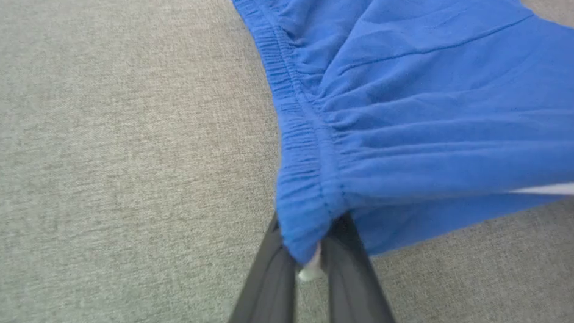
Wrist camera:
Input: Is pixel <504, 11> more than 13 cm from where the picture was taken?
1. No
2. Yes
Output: 2
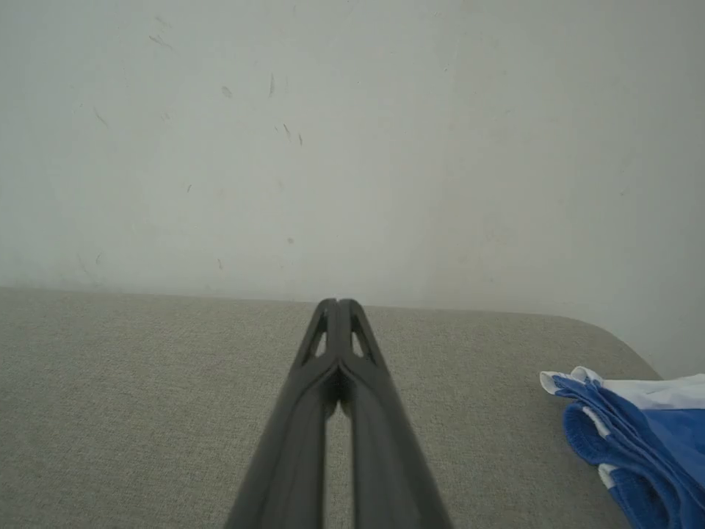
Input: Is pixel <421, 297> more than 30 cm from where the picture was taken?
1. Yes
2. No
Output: 1
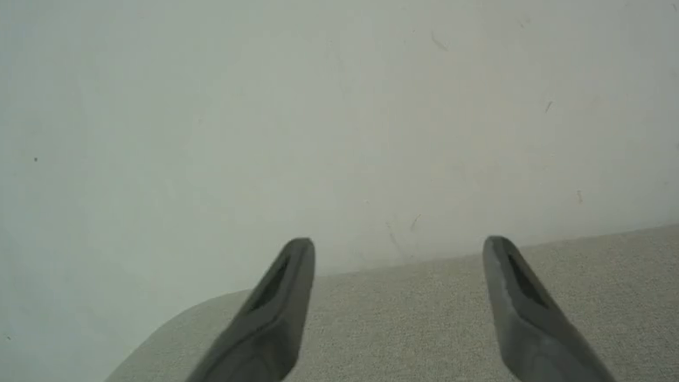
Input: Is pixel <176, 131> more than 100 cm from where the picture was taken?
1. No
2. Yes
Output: 1
